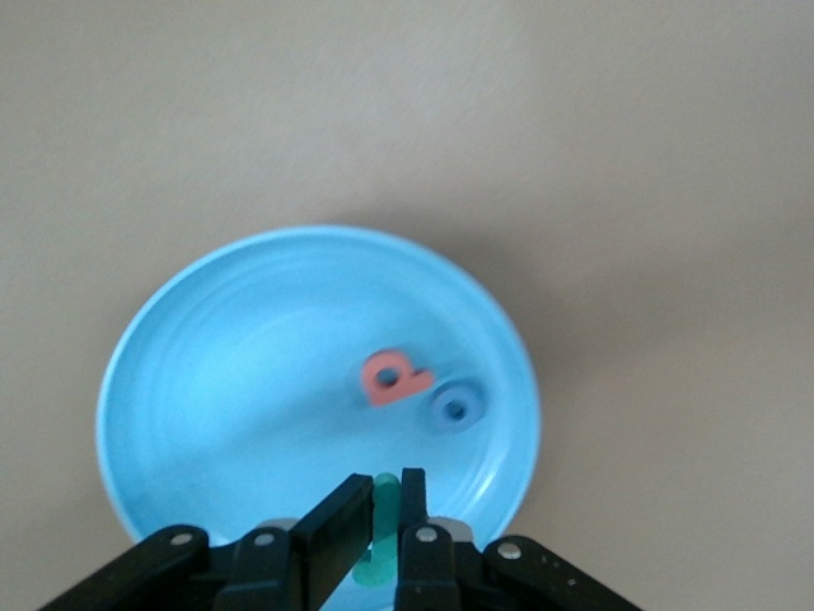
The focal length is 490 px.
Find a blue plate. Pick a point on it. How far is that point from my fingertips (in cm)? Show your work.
Where the fingertips would meet: at (380, 497), depth: about 16.4 cm
Blue plate: at (238, 410), depth: about 23.7 cm
Ahead = object depth - fingertip depth = 23.7 - 16.4 = 7.3 cm
Right of the fingertips: about -7.3 cm
Down from the fingertips: about -1.4 cm
Distance = sqrt(ahead^2 + right^2 + down^2) = sqrt(7.3^2 + (-7.3)^2 + (-1.4)^2) = 10.4 cm
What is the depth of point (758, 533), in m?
0.296
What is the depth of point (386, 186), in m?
0.227
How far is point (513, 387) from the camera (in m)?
0.236
